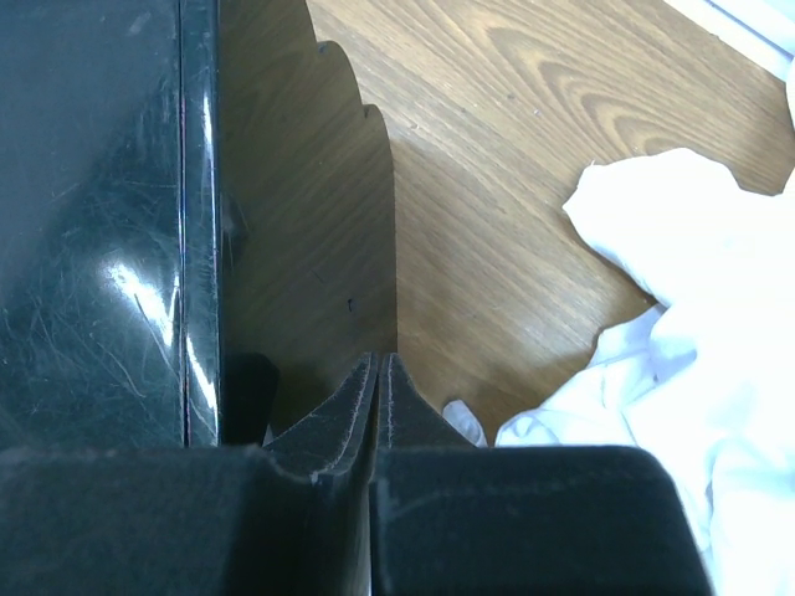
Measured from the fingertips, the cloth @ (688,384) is 129 millimeters away.
